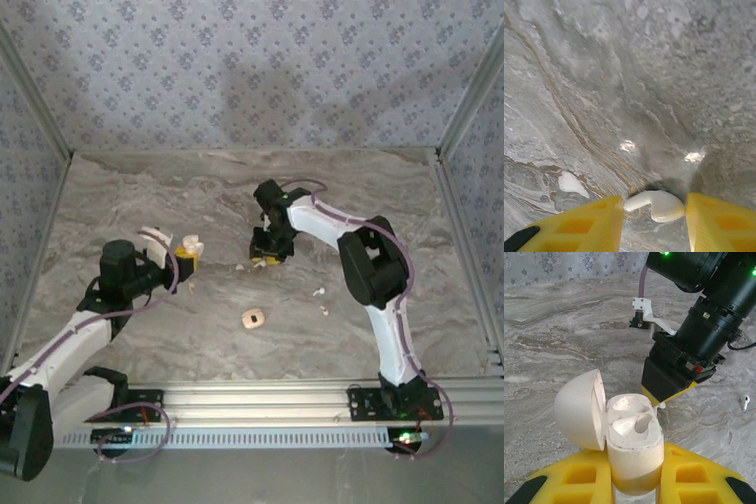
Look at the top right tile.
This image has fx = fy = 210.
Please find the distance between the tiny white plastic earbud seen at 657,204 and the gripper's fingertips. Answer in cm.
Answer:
0.4 cm
